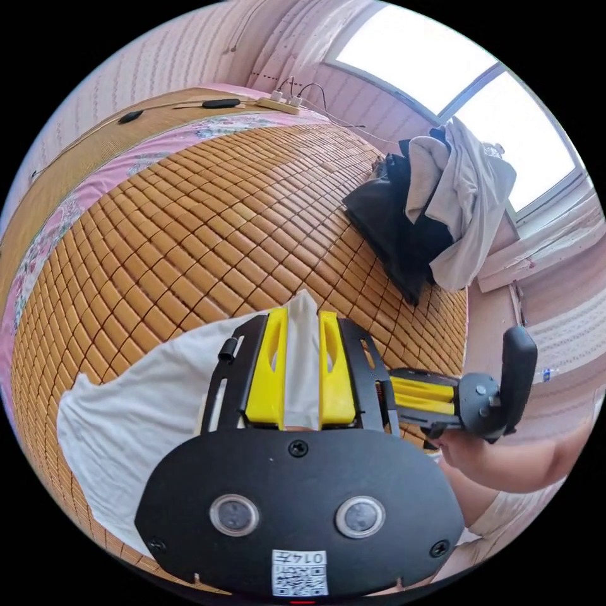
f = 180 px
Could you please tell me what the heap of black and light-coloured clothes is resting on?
The heap of clothes is resting on the brown tiled mat.
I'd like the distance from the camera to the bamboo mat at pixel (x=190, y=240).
The z-distance from the camera to the bamboo mat at pixel (x=190, y=240) is 196 mm.
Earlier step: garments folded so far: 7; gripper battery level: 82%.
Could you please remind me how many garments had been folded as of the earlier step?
As of the earlier step, 7 garments had been folded.
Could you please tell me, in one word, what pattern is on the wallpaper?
Striped
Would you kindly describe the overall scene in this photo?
A black gripper with yellow fingers is holding a white piece of fabric above a bed covered with a brown tiled mat. A pile of dark and light clothes lies further back on the mat, near a bright window. The walls are pinkish, and a power strip with cables sits towards the far edge of the bed.
